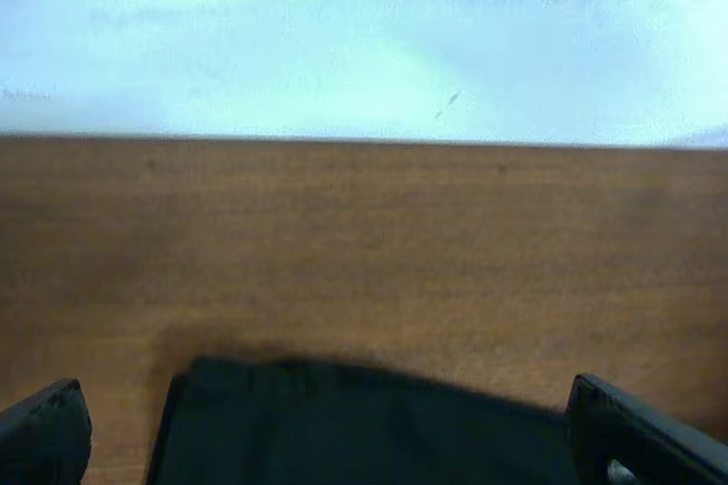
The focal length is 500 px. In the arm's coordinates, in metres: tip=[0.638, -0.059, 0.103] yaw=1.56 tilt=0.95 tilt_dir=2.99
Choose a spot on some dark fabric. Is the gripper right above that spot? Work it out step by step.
Dark fabric: at (294, 431)
Where the gripper would land: (275, 442)
Error right in the picture ≈ 0.007 m
Error up in the picture ≈ 0.005 m
Picture right, in the arm's axes = (cos(yaw), sin(yaw)) = (cos(1.56), sin(1.56)) = (0.011, 1.000)
Picture up, in the arm's axes = (-sin(yaw), cos(yaw)) = (-1.000, 0.011)
Move = error right × picture right + error up × picture up = 0.007 × (0.011, 1.000) + 0.005 × (-1.000, 0.011) = (-0.005, 0.007) m
Target = tip + move = (0.638, -0.059) + (-0.005, 0.007) = (0.633, -0.052) m
Distance to move = √((-0.005)² + 0.007²) = 0.009 m
Lined up (within 0.02 m)? 0.009 < 0.02, so yes
